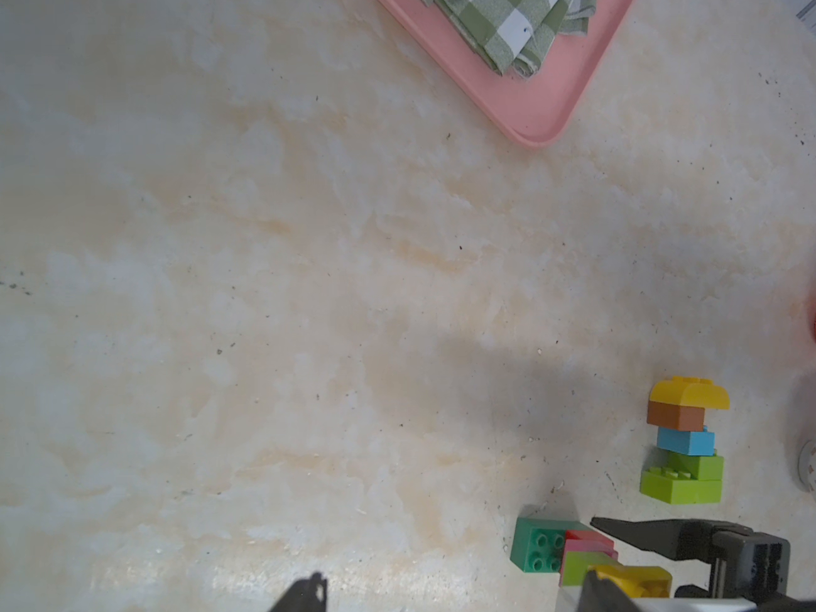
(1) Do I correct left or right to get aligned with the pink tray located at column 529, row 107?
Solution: right
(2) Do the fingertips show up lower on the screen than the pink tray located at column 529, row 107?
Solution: Yes
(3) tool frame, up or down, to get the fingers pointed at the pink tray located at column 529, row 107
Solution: up
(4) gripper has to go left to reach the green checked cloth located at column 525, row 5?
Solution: No
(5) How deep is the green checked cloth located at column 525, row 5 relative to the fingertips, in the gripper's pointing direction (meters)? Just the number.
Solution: 0.29
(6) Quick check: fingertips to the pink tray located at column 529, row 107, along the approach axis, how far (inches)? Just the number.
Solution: 11
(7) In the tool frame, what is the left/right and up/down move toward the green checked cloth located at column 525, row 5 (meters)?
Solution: right 0.06; up 0.16
